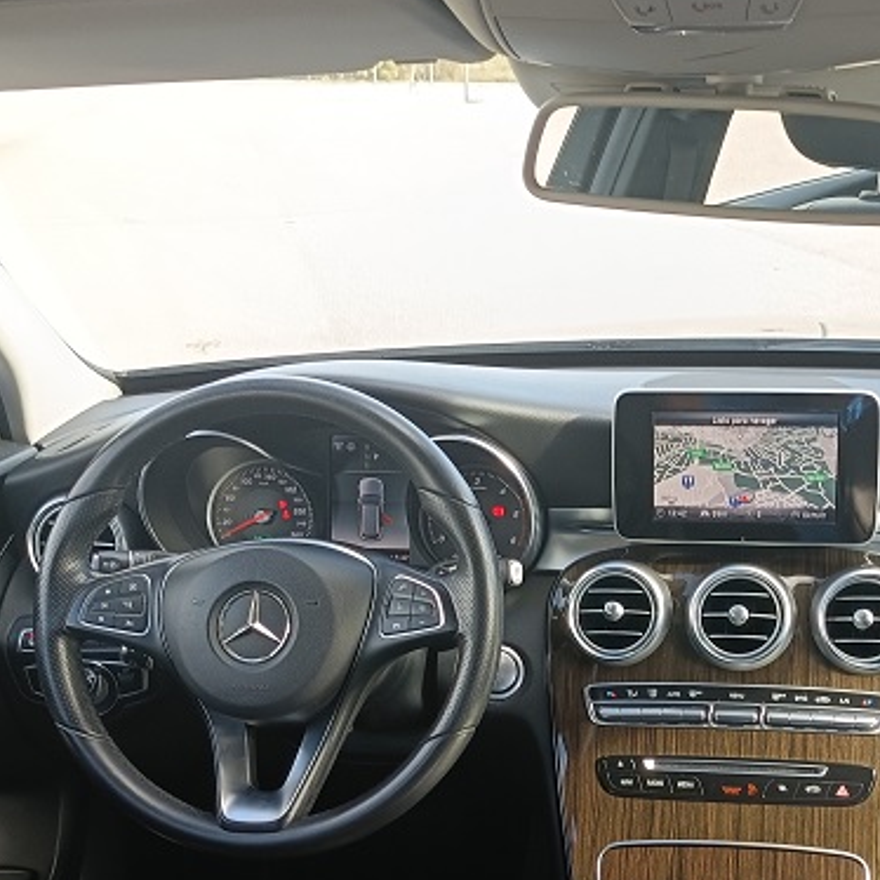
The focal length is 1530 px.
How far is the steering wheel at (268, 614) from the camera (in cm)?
121.0
